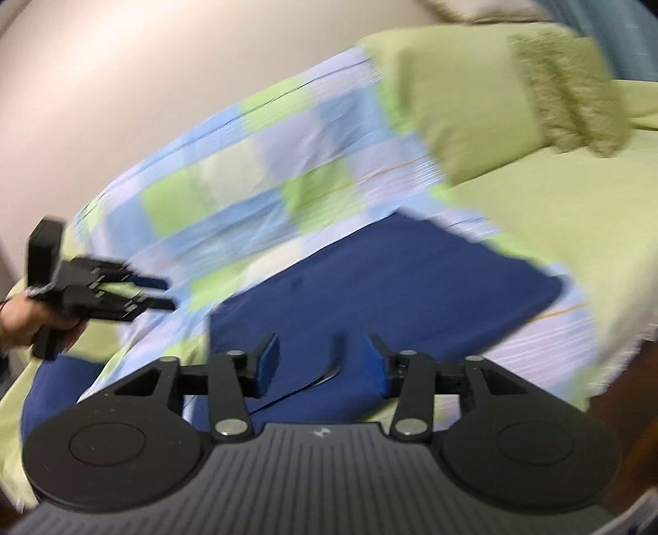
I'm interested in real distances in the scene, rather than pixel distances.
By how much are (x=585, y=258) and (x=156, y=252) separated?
0.929 metres

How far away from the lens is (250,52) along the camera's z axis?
82.5 cm

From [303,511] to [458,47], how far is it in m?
0.892

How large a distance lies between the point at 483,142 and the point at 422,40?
0.308 m

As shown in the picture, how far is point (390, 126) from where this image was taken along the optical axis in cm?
65.0

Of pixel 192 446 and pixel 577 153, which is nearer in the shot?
pixel 192 446

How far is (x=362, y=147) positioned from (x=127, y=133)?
82.7 cm

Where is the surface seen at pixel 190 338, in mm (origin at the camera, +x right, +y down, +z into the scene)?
(-267, 150, 583)

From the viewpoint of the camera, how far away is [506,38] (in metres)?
0.572

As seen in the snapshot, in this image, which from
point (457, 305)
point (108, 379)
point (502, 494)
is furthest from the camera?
point (108, 379)

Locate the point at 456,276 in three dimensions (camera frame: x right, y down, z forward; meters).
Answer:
(0.170, 0.013, 0.363)

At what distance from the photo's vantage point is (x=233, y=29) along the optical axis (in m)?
0.787

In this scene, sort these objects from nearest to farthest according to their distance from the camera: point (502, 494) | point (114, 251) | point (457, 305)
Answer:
point (502, 494), point (457, 305), point (114, 251)

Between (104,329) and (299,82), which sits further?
(104,329)

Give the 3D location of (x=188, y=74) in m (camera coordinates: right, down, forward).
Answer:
(-0.444, -0.638, 0.827)

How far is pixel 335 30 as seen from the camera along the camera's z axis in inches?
32.55

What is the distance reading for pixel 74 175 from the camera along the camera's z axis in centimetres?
89.8

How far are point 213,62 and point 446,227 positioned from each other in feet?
2.930

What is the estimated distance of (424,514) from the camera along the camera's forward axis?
0.111 ft

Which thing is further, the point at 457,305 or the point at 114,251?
the point at 114,251

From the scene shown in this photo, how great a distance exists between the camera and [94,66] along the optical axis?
75.6 cm

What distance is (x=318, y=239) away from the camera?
0.713 meters

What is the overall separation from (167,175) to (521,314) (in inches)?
30.97
